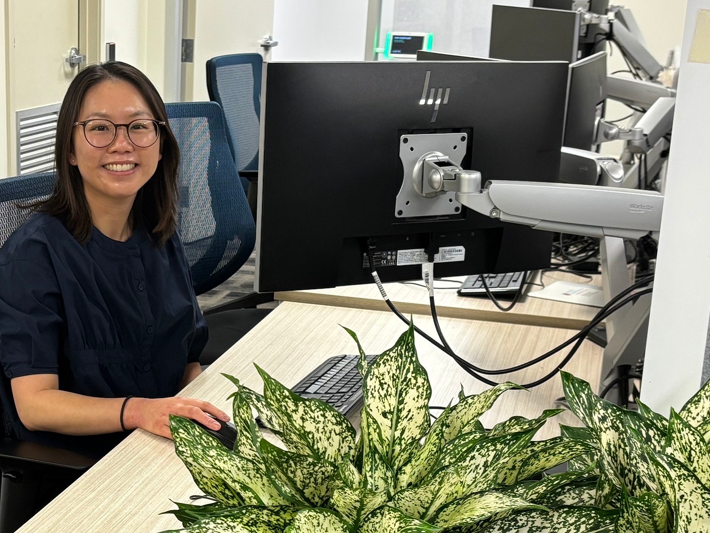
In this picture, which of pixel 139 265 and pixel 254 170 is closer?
pixel 139 265

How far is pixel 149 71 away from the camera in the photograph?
15.5ft

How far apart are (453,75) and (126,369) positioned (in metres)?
0.76

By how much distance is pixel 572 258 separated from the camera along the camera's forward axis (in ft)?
8.23

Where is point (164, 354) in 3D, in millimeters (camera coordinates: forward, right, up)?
(1657, -354, -162)

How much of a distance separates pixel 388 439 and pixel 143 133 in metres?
1.05

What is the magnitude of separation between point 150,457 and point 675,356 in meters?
0.79

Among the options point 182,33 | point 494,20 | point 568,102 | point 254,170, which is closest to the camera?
point 568,102

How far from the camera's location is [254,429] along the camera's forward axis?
2.27 feet

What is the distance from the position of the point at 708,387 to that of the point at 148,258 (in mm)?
1135

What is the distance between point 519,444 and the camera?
0.67 metres

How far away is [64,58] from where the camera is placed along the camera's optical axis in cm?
388

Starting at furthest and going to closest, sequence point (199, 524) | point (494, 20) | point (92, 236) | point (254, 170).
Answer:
point (254, 170), point (494, 20), point (92, 236), point (199, 524)

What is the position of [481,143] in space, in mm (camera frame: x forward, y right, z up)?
(1415, 203, 197)

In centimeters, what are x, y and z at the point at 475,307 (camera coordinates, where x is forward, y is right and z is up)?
(200, 27, -9)

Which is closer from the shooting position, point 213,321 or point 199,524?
point 199,524

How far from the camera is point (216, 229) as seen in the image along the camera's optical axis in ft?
7.83

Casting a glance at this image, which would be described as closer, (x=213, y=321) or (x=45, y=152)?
(x=213, y=321)

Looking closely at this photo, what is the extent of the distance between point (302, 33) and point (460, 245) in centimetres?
518

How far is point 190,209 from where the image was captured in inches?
91.0

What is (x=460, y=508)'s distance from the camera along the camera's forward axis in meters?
0.62

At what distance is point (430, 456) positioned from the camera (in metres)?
0.67

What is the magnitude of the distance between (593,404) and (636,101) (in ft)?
8.04
